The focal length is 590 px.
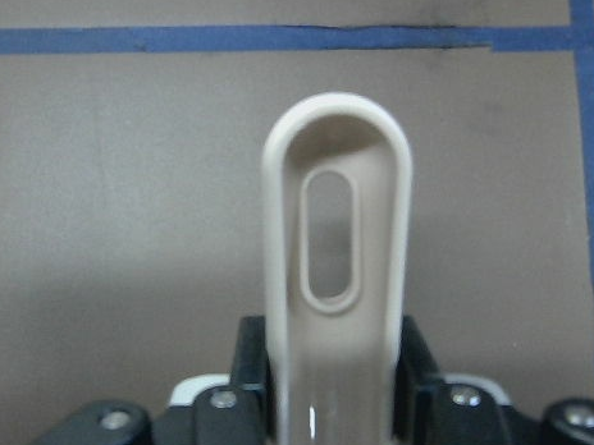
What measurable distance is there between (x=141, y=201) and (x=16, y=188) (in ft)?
0.16

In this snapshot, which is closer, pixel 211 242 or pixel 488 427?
pixel 488 427

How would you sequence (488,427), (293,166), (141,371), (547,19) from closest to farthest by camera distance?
(488,427) → (293,166) → (141,371) → (547,19)

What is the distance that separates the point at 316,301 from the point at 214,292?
7.4 cm

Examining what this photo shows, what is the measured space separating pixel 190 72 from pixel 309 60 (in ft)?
0.15

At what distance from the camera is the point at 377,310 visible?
0.491 feet

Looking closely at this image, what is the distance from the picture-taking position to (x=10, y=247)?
21.9 centimetres

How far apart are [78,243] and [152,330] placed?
43 mm

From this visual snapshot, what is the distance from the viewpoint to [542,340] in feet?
0.72

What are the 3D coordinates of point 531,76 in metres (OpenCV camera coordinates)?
(0.091, -0.057, 0.232)

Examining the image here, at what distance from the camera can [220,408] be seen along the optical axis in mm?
105

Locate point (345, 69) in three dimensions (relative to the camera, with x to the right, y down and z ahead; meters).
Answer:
(0.019, -0.060, 0.231)

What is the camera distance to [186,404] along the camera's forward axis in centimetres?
11.5

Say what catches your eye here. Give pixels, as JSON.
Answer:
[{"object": "dustpan handle", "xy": [337, 281]}]

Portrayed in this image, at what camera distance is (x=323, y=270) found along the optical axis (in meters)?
0.22

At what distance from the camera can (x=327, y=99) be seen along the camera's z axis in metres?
0.13

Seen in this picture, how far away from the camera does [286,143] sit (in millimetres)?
130
